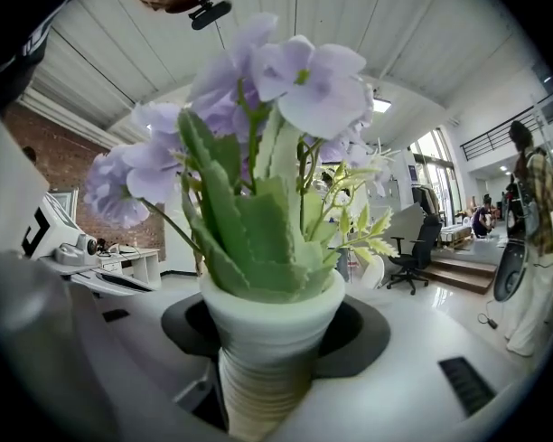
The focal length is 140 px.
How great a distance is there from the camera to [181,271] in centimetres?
285.3

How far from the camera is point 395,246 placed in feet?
6.250

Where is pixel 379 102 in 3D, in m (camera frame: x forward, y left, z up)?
(1.135, -1.320, 1.499)

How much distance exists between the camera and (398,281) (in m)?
1.580

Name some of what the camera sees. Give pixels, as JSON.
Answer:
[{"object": "ribbed white pot", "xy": [267, 348]}]

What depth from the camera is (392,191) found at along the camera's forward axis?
239.3 cm

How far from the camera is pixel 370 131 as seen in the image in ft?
7.240

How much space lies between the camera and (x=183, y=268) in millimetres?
2855

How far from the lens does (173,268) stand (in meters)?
2.865

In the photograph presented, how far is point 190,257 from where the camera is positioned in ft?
9.382
